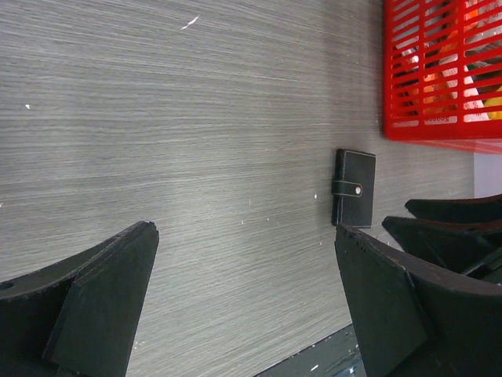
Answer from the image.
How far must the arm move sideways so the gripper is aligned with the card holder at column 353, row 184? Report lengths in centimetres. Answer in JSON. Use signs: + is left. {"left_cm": -13.8}
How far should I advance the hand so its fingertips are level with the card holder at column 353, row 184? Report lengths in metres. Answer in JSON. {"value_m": 0.180}
